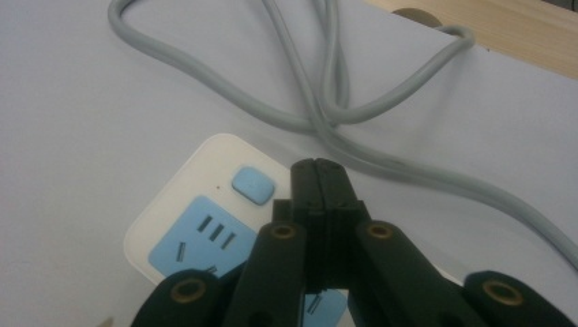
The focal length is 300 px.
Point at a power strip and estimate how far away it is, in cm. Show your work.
Position in the image: (194, 230)
Endpoints: (154, 282), (263, 155)
Apparent size = sqrt((263 - 154)**2 + (282 - 155)**2) = 167 px
True size ~ 6.9 cm
Distance = focal length * true size / apparent size = 300 * 6.9 / 167 = 12.4 cm
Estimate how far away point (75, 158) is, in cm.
16.5
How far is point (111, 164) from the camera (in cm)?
16.4
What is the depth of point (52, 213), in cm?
15.3
